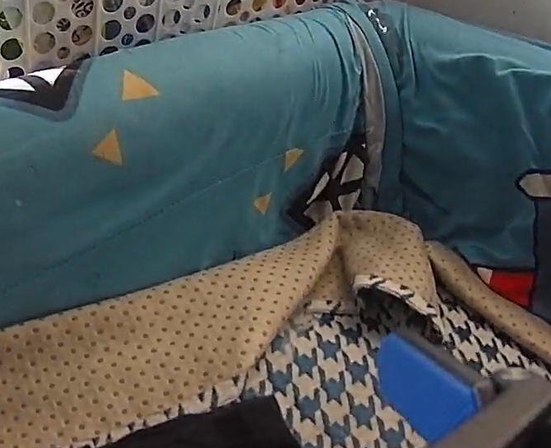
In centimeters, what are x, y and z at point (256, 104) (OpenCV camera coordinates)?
(-1.2, -8.0, 40.6)

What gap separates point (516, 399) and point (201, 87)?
12.57 inches

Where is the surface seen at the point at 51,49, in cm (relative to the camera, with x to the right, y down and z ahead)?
(-14.6, -11.5, 37.4)

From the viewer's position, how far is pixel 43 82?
12.61 inches

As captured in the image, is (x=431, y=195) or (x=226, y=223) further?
(x=431, y=195)

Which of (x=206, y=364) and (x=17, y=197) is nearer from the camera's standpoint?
(x=17, y=197)

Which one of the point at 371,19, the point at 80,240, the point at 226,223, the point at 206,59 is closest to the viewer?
the point at 80,240

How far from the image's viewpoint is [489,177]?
1.494 ft

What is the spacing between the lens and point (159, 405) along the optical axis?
1.095 feet

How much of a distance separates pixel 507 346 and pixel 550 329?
0.040 m

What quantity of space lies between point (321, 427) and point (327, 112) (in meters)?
0.235

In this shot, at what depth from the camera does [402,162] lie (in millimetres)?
505

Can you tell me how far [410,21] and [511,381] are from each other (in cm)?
45.2

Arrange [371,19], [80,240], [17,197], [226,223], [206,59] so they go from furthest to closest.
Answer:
[371,19] > [226,223] > [206,59] > [80,240] > [17,197]

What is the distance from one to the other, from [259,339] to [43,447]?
144 millimetres

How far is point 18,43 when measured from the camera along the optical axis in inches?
14.04

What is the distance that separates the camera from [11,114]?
0.298m

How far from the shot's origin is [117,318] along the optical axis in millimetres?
371

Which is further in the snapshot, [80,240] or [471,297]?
[471,297]

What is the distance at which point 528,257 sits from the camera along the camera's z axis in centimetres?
44.5

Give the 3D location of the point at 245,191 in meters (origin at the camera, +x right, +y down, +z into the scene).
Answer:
(-0.021, -0.023, 0.434)

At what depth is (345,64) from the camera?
46.1cm

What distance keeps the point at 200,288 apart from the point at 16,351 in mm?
129
